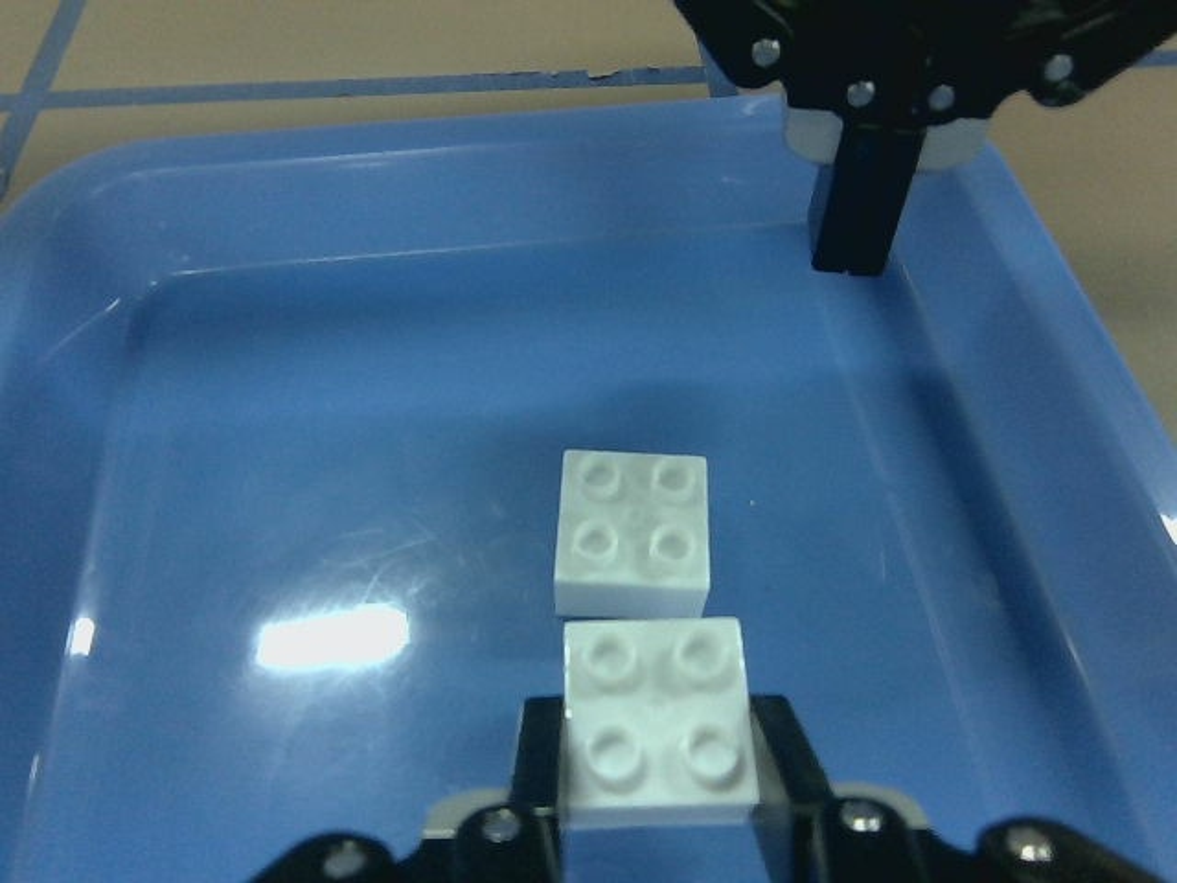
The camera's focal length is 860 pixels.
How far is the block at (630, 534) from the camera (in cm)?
18.5
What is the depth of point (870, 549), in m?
0.204
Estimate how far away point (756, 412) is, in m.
0.225
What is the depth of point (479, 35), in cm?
31.9
